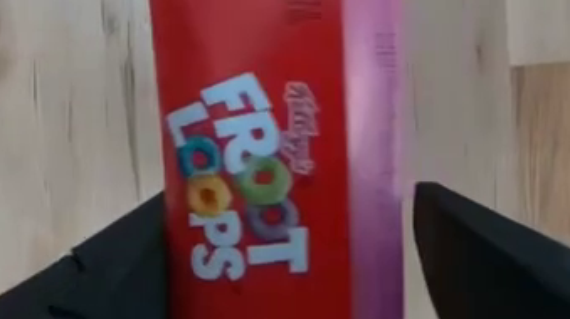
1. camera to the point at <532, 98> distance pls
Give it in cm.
Approx. 20.9 centimeters.
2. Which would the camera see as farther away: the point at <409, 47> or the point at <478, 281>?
The point at <409, 47>.
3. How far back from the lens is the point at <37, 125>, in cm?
Approx. 20.0 centimeters.
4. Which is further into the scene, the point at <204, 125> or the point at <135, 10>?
The point at <135, 10>.
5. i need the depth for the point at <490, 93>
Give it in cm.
Approx. 20.8 centimeters.
